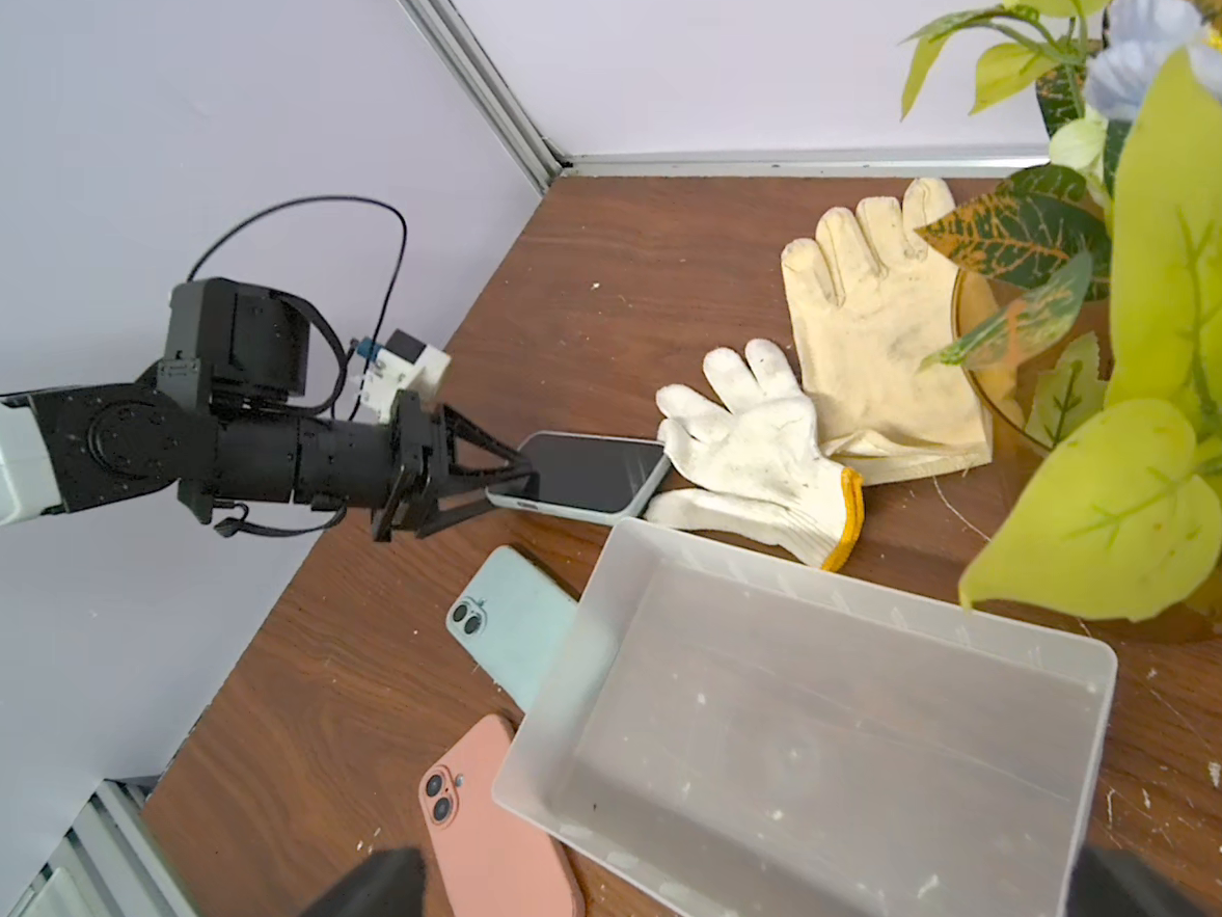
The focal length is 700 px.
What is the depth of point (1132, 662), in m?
0.342
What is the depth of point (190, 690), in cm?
66.6
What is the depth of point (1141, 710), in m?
0.332
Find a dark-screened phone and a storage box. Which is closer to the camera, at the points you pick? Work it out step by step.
Dark-screened phone: at (585, 474), depth ≈ 55.9 cm
Storage box: at (822, 784), depth ≈ 37.9 cm
Depths: 37.9 < 55.9
Answer: storage box
